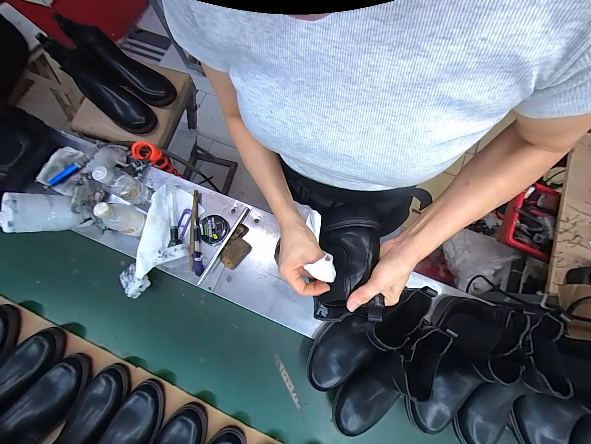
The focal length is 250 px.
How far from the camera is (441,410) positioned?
1.574 feet

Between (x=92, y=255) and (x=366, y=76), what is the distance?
31.84 inches

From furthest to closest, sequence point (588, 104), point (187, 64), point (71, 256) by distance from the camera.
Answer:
1. point (187, 64)
2. point (71, 256)
3. point (588, 104)

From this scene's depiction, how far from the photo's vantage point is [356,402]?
48.4 cm

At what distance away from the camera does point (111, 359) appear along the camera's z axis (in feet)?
1.951

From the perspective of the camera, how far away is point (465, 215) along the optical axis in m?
0.327

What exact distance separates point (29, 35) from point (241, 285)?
4.663 ft

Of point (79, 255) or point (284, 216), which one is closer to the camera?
point (284, 216)

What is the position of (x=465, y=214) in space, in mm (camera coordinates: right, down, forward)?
(222, -11, 326)

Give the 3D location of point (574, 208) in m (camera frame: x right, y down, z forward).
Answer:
(0.758, -0.038, 0.682)

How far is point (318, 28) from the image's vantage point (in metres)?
0.187

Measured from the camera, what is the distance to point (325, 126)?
0.238m

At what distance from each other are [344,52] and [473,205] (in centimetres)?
25.5

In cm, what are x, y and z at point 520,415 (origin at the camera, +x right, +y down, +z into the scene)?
(44.4, 38.0, 49.6)

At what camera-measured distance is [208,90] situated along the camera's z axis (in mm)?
1681

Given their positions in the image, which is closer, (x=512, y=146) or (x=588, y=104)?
(x=588, y=104)

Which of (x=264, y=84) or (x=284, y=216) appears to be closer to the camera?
(x=264, y=84)

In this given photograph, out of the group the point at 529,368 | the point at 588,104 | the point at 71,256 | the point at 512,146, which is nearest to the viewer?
the point at 588,104

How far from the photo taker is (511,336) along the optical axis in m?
0.420

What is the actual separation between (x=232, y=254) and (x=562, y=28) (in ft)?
1.892

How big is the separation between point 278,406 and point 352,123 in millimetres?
611

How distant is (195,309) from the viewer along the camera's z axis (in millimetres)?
616

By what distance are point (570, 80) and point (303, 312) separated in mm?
537
